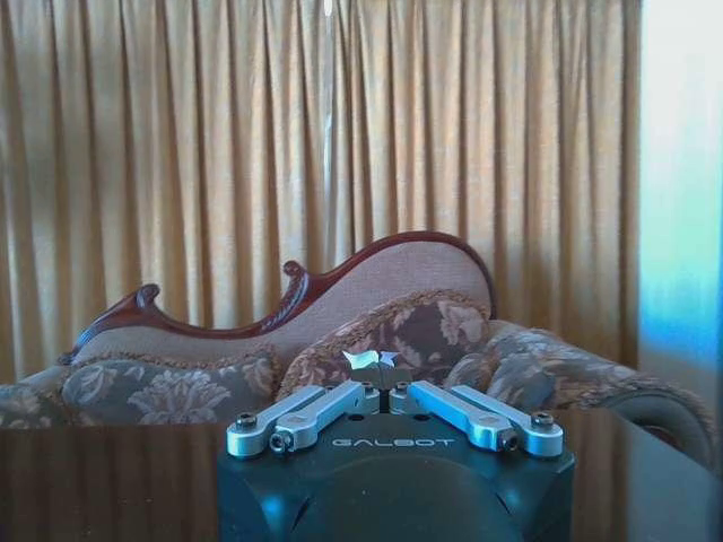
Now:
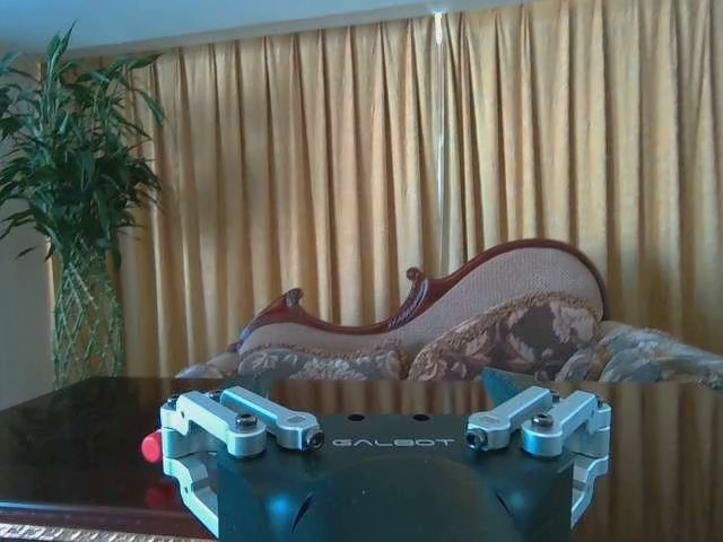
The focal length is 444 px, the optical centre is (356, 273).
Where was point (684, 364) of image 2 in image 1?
[573, 369]
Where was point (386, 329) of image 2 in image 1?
[260, 332]
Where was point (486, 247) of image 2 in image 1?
[374, 240]
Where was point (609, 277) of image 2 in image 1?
[496, 273]
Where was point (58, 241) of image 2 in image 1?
out of view
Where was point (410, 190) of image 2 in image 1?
[294, 174]
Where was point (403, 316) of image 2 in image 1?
[280, 317]
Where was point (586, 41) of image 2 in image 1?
[478, 30]
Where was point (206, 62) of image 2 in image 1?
[38, 1]
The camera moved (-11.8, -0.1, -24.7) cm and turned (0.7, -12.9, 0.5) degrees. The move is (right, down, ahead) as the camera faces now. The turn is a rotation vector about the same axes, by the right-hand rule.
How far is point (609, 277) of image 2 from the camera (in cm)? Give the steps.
Same point in image 1: (496, 273)
Lens distortion: small
Without the rotation = (496, 273) rotated by (-0.7, 12.9, -0.5) degrees = (617, 277)
Parallax in x = 617 − 609 = 8 px, too small to triangulate
Estimated depth ≈ 237.8 cm
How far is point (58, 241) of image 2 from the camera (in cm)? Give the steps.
Same point in image 1: out of view, so can't triangulate
Estimated depth ≈ 205.9 cm
